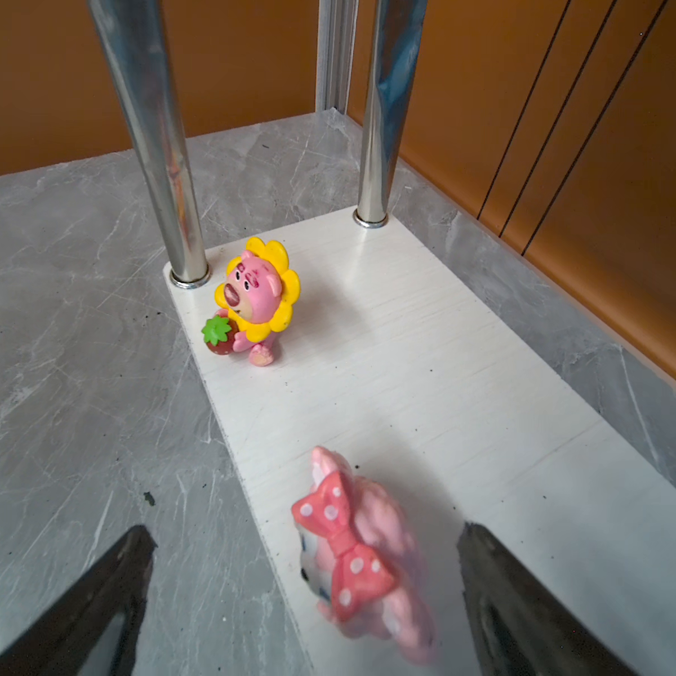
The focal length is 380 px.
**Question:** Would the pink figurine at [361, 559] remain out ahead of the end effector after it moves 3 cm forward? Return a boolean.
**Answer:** false

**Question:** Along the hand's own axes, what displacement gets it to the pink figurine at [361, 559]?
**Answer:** It's 1.8 cm to the right, 2.3 cm down and 1.1 cm forward.

